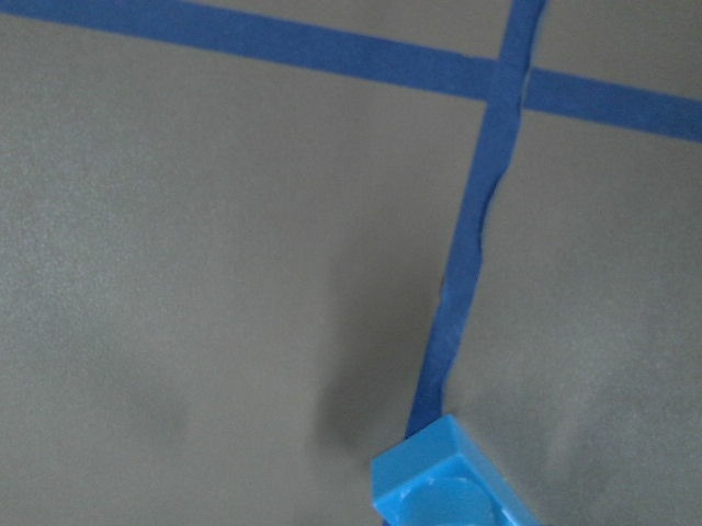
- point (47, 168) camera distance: 14.4 cm.
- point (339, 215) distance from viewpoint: 14.9 cm.
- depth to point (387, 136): 14.1 cm.
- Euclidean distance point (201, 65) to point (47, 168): 5.3 cm.
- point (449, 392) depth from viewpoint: 16.8 cm.
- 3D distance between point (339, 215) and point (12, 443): 13.8 cm.
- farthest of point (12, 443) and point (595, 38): Point (12, 443).
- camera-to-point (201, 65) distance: 13.5 cm.
